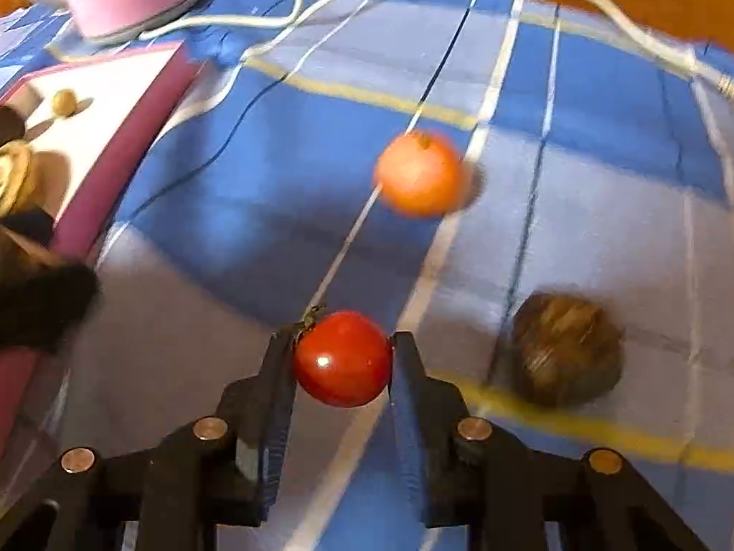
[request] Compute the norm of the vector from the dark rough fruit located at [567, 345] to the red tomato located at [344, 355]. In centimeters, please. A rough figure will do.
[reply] 8 centimeters
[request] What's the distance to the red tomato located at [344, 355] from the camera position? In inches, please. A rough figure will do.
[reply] 4 inches
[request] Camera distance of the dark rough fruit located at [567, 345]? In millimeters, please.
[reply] 135 millimeters
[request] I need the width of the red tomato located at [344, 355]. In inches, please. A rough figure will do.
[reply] 1 inch
